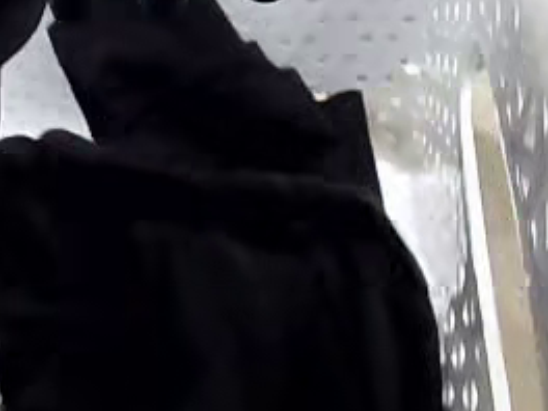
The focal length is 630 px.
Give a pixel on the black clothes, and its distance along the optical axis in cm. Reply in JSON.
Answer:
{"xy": [206, 310], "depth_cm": 18.0}

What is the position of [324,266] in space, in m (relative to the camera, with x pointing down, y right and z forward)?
(0.017, 0.014, 0.196)

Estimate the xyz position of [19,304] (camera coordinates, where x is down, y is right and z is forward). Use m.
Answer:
(0.030, -0.074, 0.176)

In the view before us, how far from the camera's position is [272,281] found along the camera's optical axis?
189 mm

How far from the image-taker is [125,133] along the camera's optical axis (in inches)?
8.71

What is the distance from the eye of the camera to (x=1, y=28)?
0.052 m

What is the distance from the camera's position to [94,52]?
20.7 cm

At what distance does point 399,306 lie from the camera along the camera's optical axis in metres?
0.193

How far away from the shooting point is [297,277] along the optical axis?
192 millimetres

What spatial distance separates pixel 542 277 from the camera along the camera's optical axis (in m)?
0.126

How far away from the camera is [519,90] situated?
0.140m
